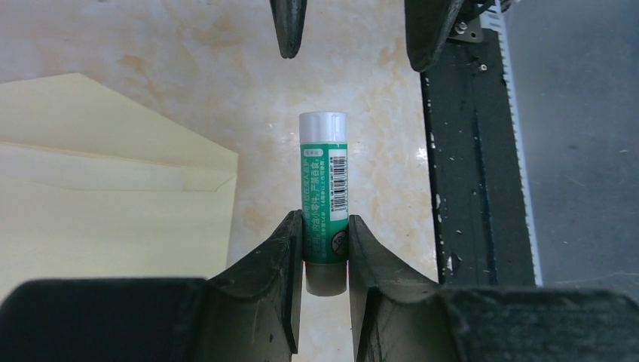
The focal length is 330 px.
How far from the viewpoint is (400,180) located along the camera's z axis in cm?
32.4

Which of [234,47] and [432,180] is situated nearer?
[234,47]

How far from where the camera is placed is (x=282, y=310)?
81 millimetres

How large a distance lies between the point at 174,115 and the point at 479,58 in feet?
1.124

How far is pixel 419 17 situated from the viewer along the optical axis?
13.2 cm

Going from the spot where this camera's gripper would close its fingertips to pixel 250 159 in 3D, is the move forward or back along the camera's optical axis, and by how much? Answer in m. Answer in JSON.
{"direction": "forward", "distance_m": 0.129}

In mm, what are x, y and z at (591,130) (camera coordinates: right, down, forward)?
(356, -67, 429)

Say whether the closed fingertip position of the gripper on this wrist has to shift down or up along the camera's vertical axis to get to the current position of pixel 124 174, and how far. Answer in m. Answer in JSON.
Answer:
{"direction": "up", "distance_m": 0.024}

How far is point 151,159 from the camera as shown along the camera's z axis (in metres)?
0.252

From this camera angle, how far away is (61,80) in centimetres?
24.2

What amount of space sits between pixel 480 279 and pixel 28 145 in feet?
1.319

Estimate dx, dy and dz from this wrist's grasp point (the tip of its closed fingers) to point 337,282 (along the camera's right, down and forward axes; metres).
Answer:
(0.005, 0.021, -0.019)

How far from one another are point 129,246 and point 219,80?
152mm

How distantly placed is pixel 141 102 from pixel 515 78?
1.363 feet

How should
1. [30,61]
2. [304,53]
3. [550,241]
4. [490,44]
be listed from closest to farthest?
[30,61], [304,53], [550,241], [490,44]

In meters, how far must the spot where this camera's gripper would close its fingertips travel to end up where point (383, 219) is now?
0.171

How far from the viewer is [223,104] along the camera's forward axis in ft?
0.918

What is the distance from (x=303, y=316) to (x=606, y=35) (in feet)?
1.937

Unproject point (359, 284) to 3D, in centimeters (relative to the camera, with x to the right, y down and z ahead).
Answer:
(1.0, 2.9, 9.2)

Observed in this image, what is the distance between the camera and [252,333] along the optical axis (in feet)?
0.173

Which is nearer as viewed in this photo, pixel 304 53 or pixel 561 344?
pixel 561 344

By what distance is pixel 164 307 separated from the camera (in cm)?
3.2

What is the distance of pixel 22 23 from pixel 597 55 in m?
0.663

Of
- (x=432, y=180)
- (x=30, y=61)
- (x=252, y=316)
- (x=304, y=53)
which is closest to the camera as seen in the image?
(x=252, y=316)

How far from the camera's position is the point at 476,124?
0.367m

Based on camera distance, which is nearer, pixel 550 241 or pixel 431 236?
pixel 431 236

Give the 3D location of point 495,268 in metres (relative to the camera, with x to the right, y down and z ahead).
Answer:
(0.176, 0.090, 0.334)
